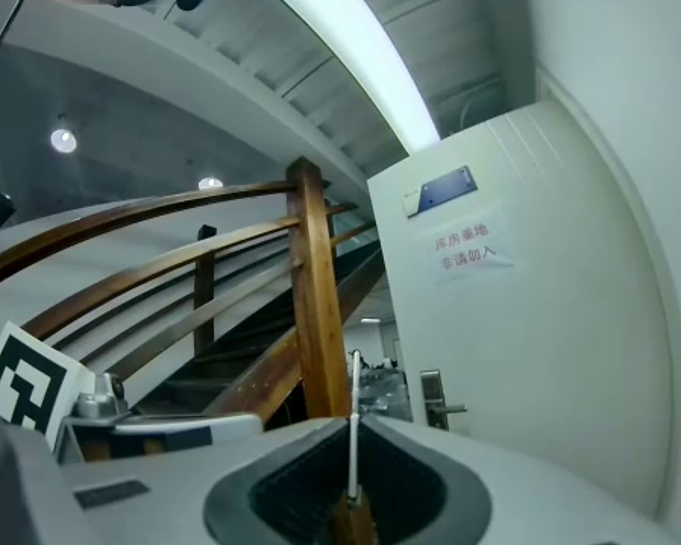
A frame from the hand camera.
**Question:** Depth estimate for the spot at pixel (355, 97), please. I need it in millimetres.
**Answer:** approx. 1133 millimetres

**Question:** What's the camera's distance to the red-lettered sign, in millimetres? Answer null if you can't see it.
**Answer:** approx. 704 millimetres

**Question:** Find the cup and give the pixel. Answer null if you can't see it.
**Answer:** null

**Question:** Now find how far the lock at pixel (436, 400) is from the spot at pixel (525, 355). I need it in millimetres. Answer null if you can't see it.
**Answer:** approx. 317 millimetres

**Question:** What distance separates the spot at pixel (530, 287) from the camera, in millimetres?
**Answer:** approx. 550 millimetres

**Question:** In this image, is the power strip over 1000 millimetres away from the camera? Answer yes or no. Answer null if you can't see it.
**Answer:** null

